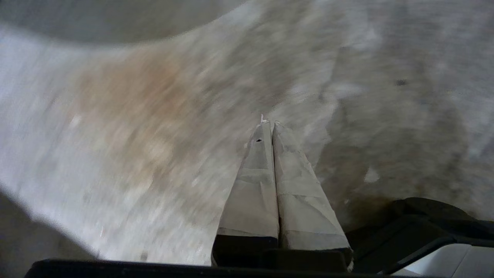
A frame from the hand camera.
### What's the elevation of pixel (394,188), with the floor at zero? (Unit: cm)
0.0cm

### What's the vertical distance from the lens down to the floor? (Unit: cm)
49.8cm

